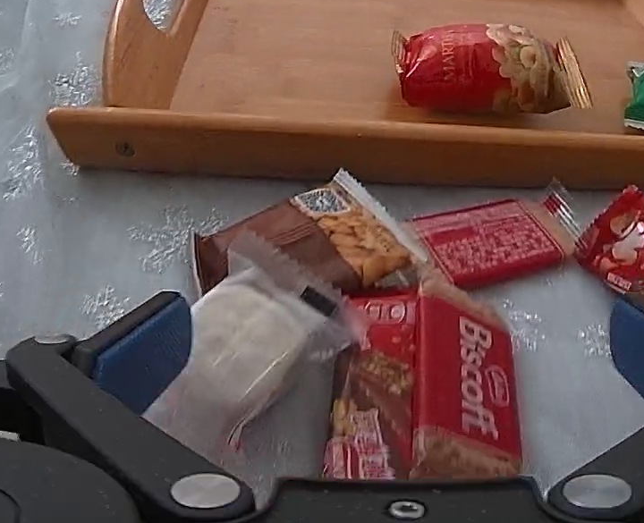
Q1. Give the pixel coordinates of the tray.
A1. [276, 74]

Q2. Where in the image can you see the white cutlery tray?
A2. Not in the image.

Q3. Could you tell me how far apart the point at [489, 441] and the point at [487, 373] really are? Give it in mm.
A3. 22 millimeters.

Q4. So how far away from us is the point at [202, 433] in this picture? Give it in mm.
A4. 161 millimeters.

